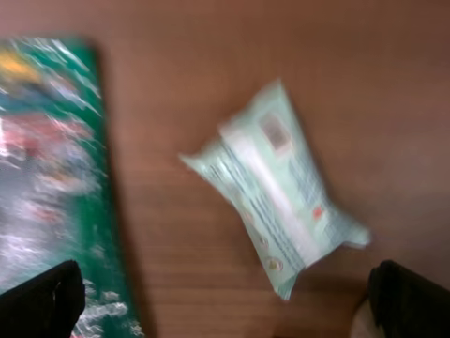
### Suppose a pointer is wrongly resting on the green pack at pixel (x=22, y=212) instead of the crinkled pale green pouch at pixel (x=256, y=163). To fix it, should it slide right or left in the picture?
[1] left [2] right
2

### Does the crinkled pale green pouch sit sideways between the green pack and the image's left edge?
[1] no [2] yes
1

